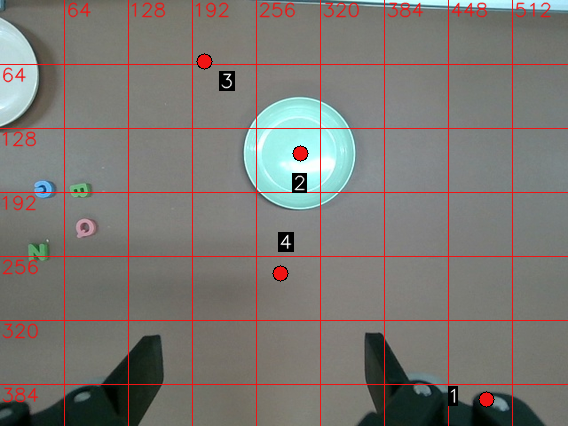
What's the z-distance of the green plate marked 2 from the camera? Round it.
It's about 63 cm away.
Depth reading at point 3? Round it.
The camera is 62 cm from point 3.
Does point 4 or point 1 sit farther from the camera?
The farther one is point 4.
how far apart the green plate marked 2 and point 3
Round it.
About 24 cm apart.
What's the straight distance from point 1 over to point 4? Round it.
approx 55 cm
